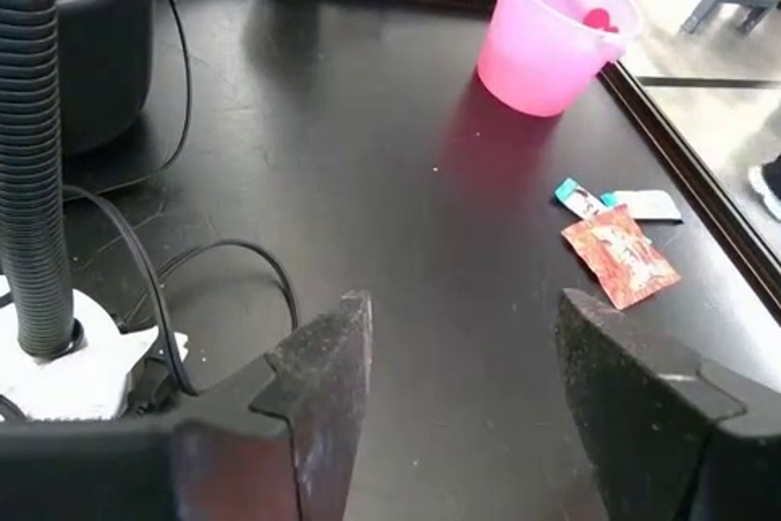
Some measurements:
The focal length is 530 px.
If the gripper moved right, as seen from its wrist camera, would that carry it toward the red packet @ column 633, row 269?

yes

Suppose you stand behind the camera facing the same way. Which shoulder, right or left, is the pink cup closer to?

right

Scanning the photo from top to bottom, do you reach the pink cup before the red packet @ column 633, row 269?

yes

